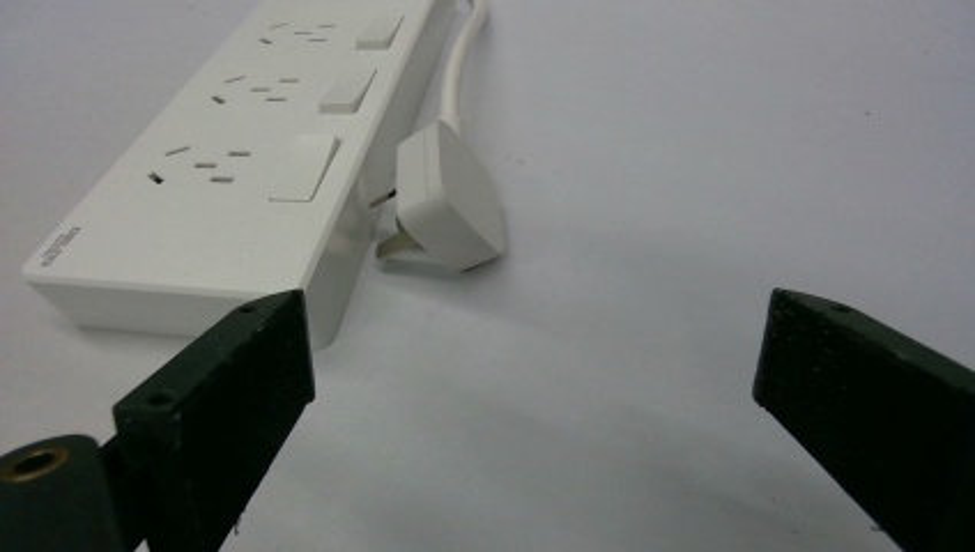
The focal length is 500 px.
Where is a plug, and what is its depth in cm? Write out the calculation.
Position in the image: (449, 208)
Edge pixels: (431, 125), (443, 263)
Span in pixels = sqrt((443 - 431)^2 + (263 - 125)^2) = 139 px
Real span: about 4.0 cm
Distance from the camera = focal length * real span / span in pixels = 500 * 4.0 / 139 = 14.4 cm
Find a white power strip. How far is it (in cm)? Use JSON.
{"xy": [224, 217], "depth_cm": 14.6}
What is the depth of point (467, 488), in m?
0.116
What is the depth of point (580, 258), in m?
0.157
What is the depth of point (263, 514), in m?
0.116
